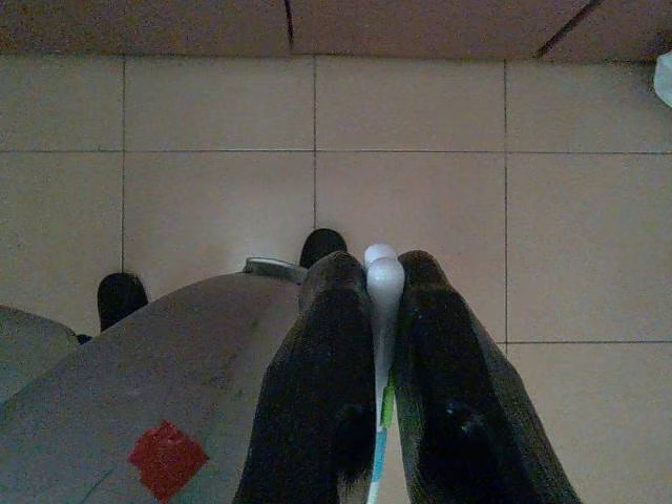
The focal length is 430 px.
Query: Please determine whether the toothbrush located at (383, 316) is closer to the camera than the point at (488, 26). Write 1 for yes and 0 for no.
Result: 1
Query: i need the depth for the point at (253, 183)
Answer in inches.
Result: 25.6 inches.
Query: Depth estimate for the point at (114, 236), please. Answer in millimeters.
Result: 647 millimeters.
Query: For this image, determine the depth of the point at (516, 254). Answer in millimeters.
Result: 666 millimeters.
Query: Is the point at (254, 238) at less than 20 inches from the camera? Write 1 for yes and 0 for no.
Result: 0
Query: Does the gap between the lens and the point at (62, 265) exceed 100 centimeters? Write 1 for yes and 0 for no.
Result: 0
